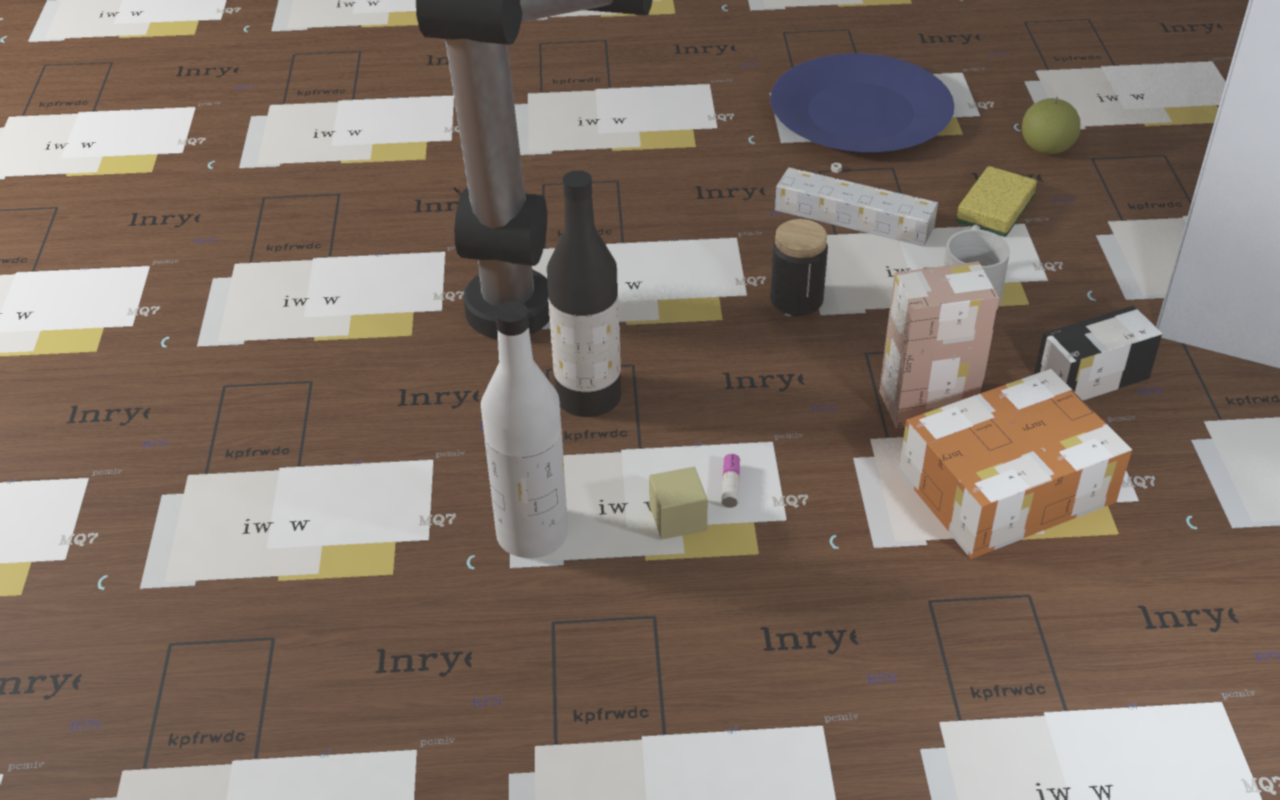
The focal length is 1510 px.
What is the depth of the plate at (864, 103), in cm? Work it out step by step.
True size ~ 26.0 cm
Edge pixels: (771, 103), (953, 103)
Apparent size = 953 - 771 = 182 px
Distance = focal length * true size / apparent size = 1510 * 26.0 / 182 = 215.7 cm
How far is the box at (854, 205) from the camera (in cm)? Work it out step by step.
True size ~ 21.2 cm
Edge pixels: (776, 187), (934, 225)
Apparent size = sqrt((934 - 776)**2 + (225 - 187)**2) = 163 px
Distance = focal length * true size / apparent size = 1510 * 21.2 / 163 = 196.4 cm
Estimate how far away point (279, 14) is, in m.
2.41
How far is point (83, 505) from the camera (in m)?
1.63
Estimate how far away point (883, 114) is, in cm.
216.4
